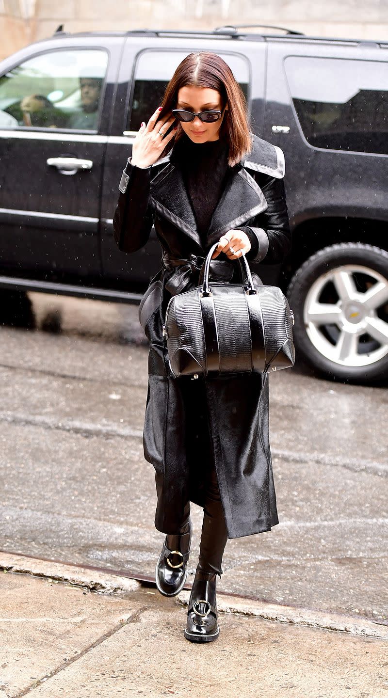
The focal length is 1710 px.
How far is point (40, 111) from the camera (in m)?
12.01
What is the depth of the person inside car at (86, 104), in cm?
1178.1
